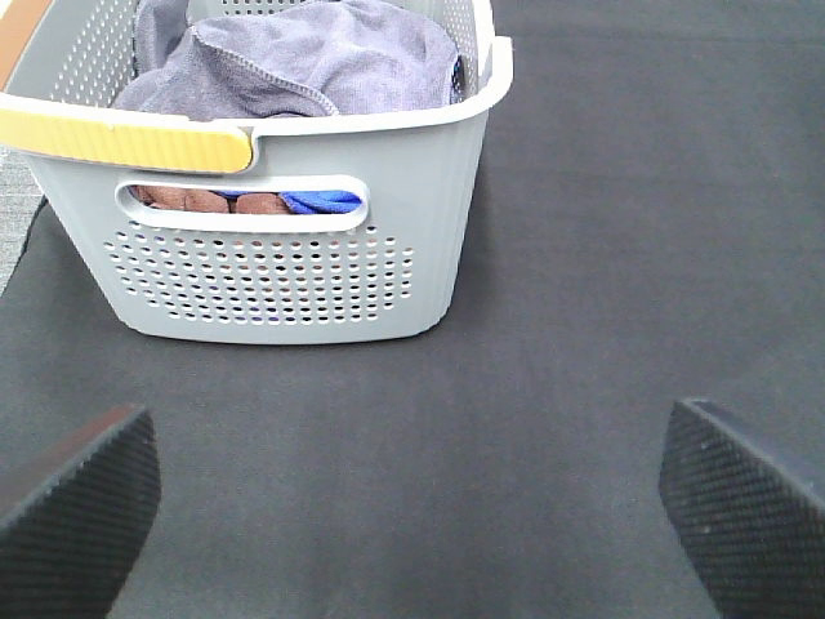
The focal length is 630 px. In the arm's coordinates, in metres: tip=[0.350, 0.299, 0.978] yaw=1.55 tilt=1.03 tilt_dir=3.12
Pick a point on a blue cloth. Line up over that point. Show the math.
Blue cloth: at (320, 201)
Where the gripper would land: below the picture
Gap right in the picture ≈ -0.051 m
Gap up in the picture ≈ 0.243 m
Picture right, in the arm's axes = (cos(yaw), sin(yaw)) = (cos(1.55), sin(1.55)) = (0.021, 1.000)
Picture up, in the arm's axes = (-sin(yaw), cos(yaw)) = (-1.000, 0.021)
Move = gap right * picture right + gap up * picture up = -0.051 * (0.021, 1.000) + 0.243 * (-1.000, 0.021) = (-0.244, -0.046) m
Target = tip + move = (0.350, 0.299) + (-0.244, -0.046) = (0.106, 0.253) m
Distance to move = sqrt((-0.244)^2 + (-0.046)^2) = 0.248 m
Already lined up (within 0.02 m)? 0.248 >= 0.02, so no
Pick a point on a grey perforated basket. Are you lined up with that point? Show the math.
Grey perforated basket: at (295, 258)
Where the gripper would land: below the picture
Gap right in the picture ≈ -0.057 m
Gap up in the picture ≈ 0.175 m
Picture right, in the arm's axes = (cos(yaw), sin(yaw)) = (cos(1.55), sin(1.55)) = (0.021, 1.000)
Picture up, in the arm's axes = (-sin(yaw), cos(yaw)) = (-1.000, 0.021)
Move = gap right * picture right + gap up * picture up = -0.057 * (0.021, 1.000) + 0.175 * (-1.000, 0.021) = (-0.176, -0.053) m
Target = tip + move = (0.350, 0.299) + (-0.176, -0.053) = (0.174, 0.246) m
Distance to move = sqrt((-0.176)^2 + (-0.053)^2) = 0.184 m
Lined up (within 0.02 m)? 0.184 >= 0.02, so no
